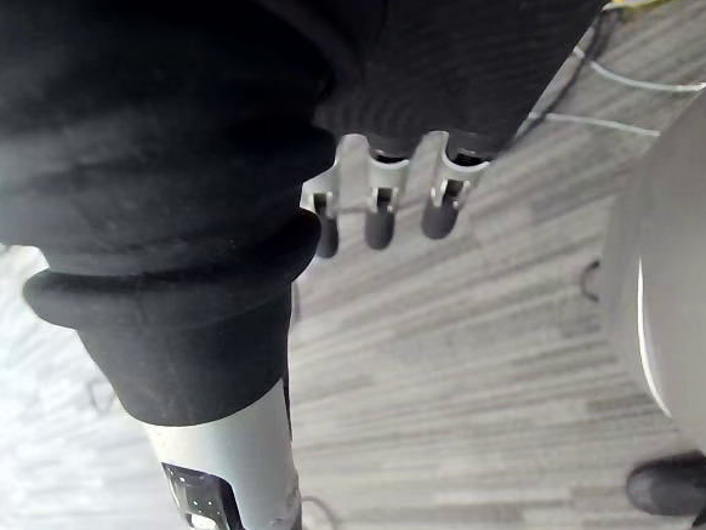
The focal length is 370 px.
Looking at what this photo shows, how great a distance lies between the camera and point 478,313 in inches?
24.45

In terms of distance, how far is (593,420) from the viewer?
0.537 m

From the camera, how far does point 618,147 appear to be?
1.714 feet

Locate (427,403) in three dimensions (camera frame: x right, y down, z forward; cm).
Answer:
(13.8, 25.6, 66.6)

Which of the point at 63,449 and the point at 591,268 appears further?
the point at 63,449

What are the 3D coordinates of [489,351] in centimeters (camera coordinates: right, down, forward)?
(22.9, 14.5, 61.1)

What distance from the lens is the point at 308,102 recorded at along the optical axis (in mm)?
62

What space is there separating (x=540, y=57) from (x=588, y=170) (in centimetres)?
55.2

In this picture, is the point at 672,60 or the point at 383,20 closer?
the point at 383,20

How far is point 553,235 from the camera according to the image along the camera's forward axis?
1.848 feet

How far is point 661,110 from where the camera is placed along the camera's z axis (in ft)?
1.637

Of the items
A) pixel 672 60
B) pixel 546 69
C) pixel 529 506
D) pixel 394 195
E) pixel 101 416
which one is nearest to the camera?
pixel 546 69

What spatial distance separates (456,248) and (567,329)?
0.211m

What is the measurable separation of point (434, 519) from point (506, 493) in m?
0.150

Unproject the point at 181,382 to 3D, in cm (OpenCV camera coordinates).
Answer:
(-3.1, 2.1, 6.4)

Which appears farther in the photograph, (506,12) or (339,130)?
(339,130)

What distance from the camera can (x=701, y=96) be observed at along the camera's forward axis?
0.118 metres

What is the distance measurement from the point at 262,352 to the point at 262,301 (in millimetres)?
13

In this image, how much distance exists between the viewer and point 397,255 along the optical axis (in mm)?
698

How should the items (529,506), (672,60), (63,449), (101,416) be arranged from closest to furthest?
(672,60)
(529,506)
(101,416)
(63,449)

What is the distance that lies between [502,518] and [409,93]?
0.737m

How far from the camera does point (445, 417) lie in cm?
64.8

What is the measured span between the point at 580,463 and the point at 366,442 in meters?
0.374
